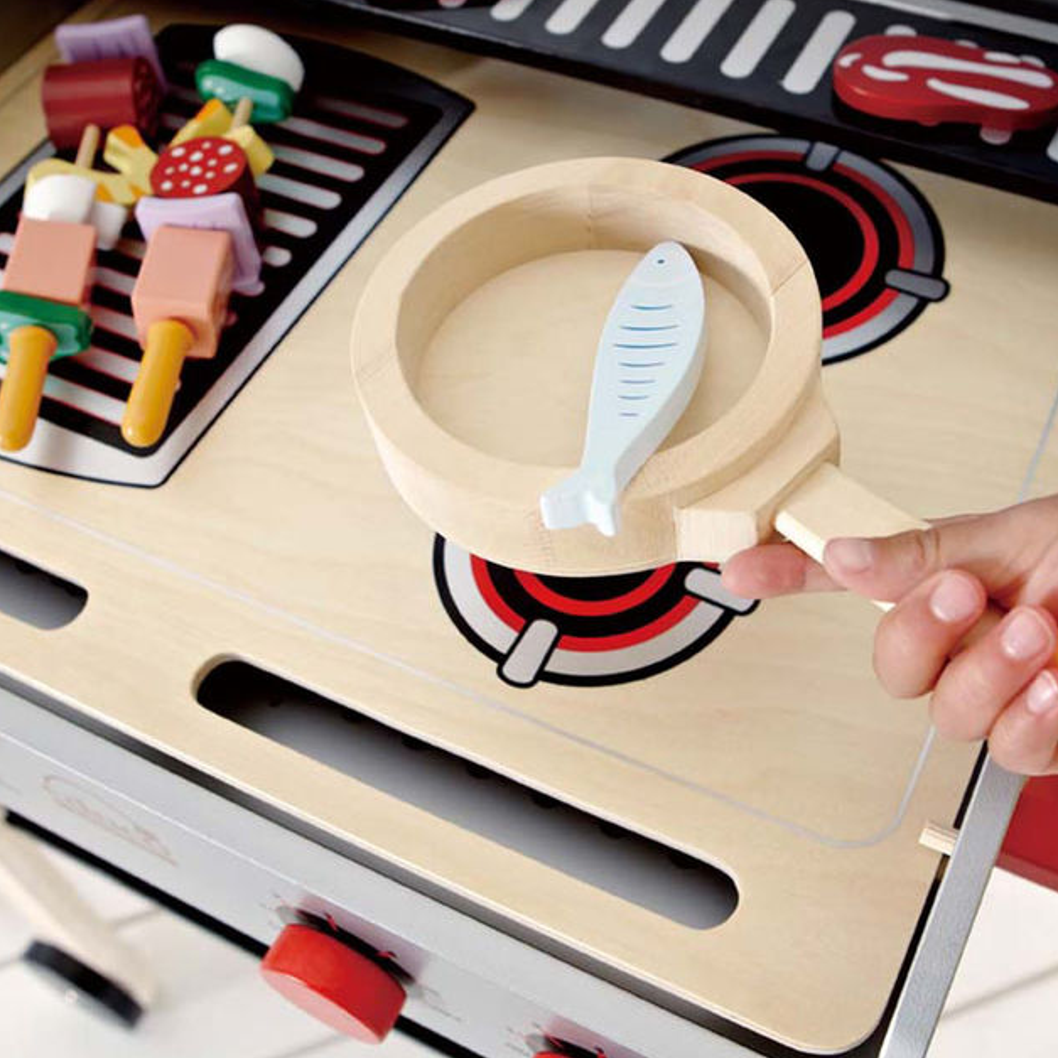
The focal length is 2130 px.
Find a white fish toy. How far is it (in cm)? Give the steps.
Pixel: (636, 385)
Edges: (582, 523), (687, 253)
Apparent size = √((687 − 582)² + (523 − 253)²) = 290 px
True size ≈ 6.7 cm
Distance = focal length × true size / apparent size = 2130 × 6.7 / 290 = 49.2 cm
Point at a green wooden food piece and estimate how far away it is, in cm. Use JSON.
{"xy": [24, 313], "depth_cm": 59.4}
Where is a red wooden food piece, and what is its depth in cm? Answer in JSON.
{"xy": [947, 83], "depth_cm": 61.2}
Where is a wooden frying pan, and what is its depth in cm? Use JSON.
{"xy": [527, 388], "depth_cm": 51.7}
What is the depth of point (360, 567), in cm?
56.7
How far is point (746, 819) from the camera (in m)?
0.522
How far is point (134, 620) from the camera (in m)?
0.563
